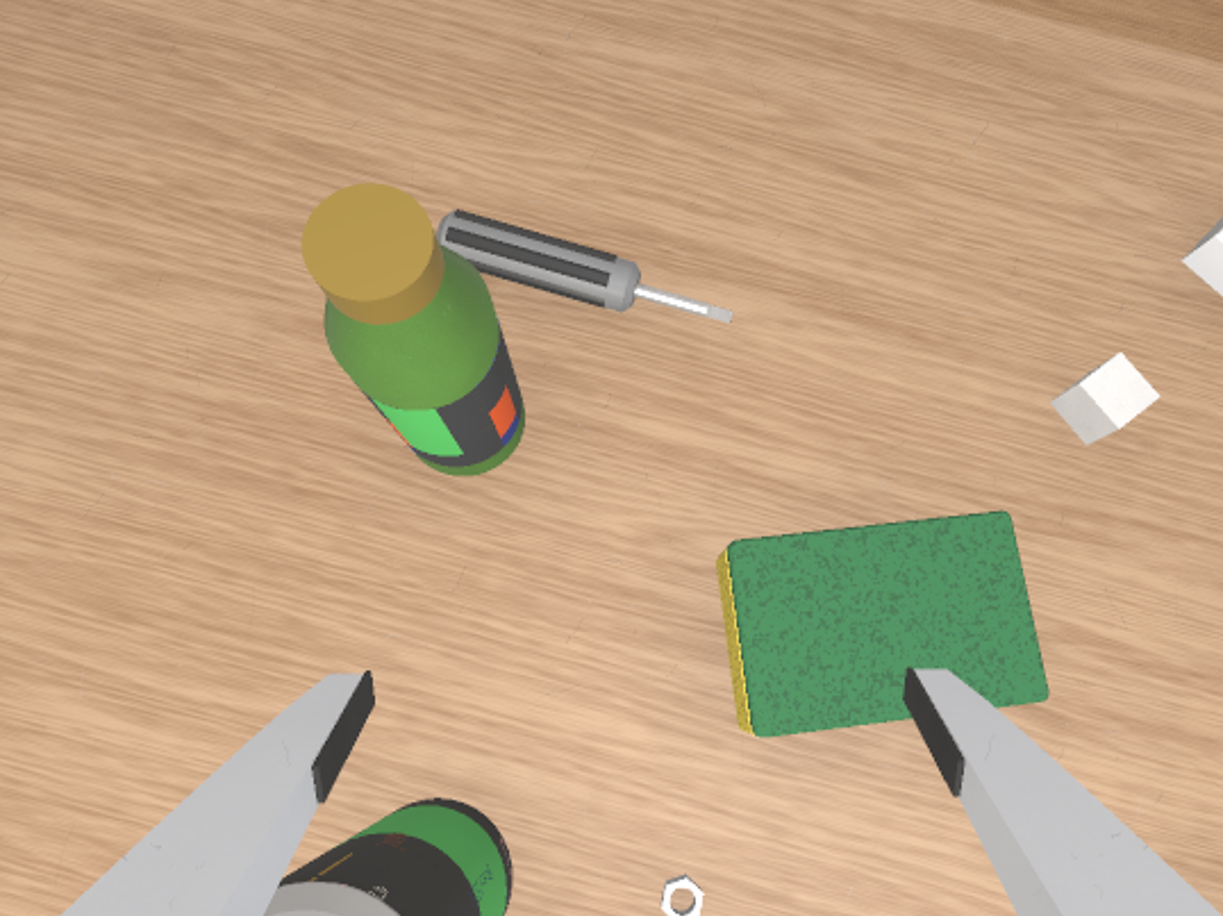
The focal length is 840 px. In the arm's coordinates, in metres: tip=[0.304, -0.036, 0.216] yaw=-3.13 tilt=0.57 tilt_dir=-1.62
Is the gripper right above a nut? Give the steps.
Nut: pixel (685, 912)
Going straight down, the gripper lands at: (627, 683)
Gap right in the image ≈ 0.019 m
Gap up in the image ≈ -0.075 m
Image right, in the arm's axes = (cos(yaw), sin(yaw)) = (cos(-3.13), sin(-3.13)) = (-1.000, -0.012)
Image up, in the arm's axes = (-sin(yaw), cos(yaw)) = (0.012, -1.000)
Move = gap right × image right + gap up × image up = 0.019 × (-1.000, -0.012) + (-0.075) × (0.012, -1.000) = (-0.020, 0.075) m
New position = tip + move = (0.304, -0.036) + (-0.020, 0.075) = (0.284, 0.039) m
Distance to move = √((-0.020)² + 0.075²) = 0.078 m
Lined up (within 0.02 m)? 0.078 ≥ 0.02, so no
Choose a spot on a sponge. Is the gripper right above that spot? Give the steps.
Sponge: pixel (874, 621)
Going straight down, the gripper lands at: (627, 683)
Gap right in the image ≈ 0.081 m
Gap up in the image ≈ 0.019 m
Image right, in the arm's axes = (cos(yaw), sin(yaw)) = (cos(-3.13), sin(-3.13)) = (-1.000, -0.012)
Image up, in the arm's axes = (-sin(yaw), cos(yaw)) = (0.012, -1.000)
Move = gap right × image right + gap up × image up = 0.081 × (-1.000, -0.012) + 0.019 × (0.012, -1.000) = (-0.081, -0.020) m
New position = tip + move = (0.304, -0.036) + (-0.081, -0.020) = (0.223, -0.056) m
Distance to move = √((-0.081)² + (-0.020)²) = 0.083 m
Lined up (within 0.02 m)? 0.083 ≥ 0.02, so no
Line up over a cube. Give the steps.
Cube: pixel (1105, 398)
Going straight down, the gripper lands at: (627, 683)
Gap right in the image ≈ 0.180 m
Gap up in the image ≈ 0.103 m
Image right, in the arm's axes = (cos(yaw), sin(yaw)) = (cos(-3.13), sin(-3.13)) = (-1.000, -0.012)
Image up, in the arm's axes = (-sin(yaw), cos(yaw)) = (0.012, -1.000)
Move = gap right × image right + gap up × image up = 0.180 × (-1.000, -0.012) + 0.103 × (0.012, -1.000) = (-0.179, -0.105) m
New position = tip + move = (0.304, -0.036) + (-0.179, -0.105) = (0.125, -0.141) m
Distance to move = √((-0.179)² + (-0.105)²) = 0.208 m
Lined up already (within 0.02 m)? 0.208 ≥ 0.02, so no
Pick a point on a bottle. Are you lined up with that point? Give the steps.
Bottle: pixel (414, 328)
Going straight down, the gripper lands at: (627, 683)
Gap right in the image ≈ -0.055 m
Gap up in the image ≈ 0.088 m
Image right, in the arm's axes = (cos(yaw), sin(yaw)) = (cos(-3.13), sin(-3.13)) = (-1.000, -0.012)
Image up, in the arm's axes = (-sin(yaw), cos(yaw)) = (0.012, -1.000)
Move = gap right × image right + gap up × image up = -0.055 × (-1.000, -0.012) + 0.088 × (0.012, -1.000) = (0.056, -0.087) m
New position = tip + move = (0.304, -0.036) + (0.056, -0.087) = (0.360, -0.123) m
Distance to move = √(0.056² + (-0.087)²) = 0.103 m
Lined up (within 0.02 m)? 0.103 ≥ 0.02, so no
